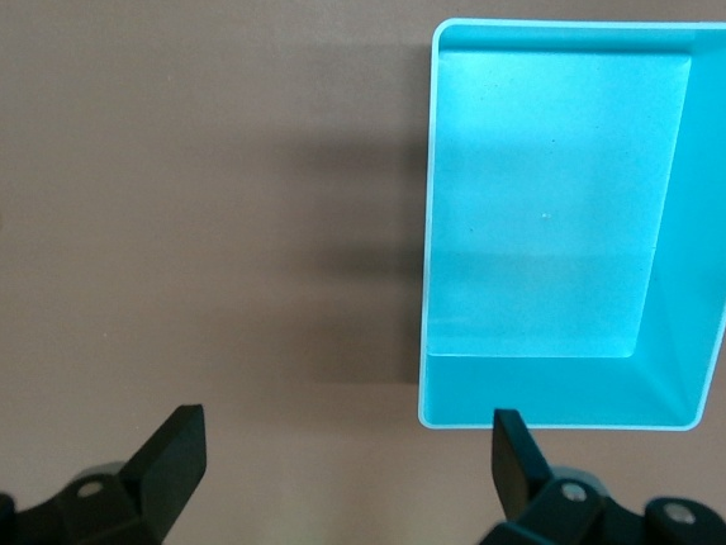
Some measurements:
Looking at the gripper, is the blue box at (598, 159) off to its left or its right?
Right

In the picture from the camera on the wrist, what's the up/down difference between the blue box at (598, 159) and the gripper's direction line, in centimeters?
Up by 10.2 centimetres

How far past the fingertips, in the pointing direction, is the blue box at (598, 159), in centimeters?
28.9 centimetres

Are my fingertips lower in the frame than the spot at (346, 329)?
Yes

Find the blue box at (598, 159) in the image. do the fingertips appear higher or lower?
Lower

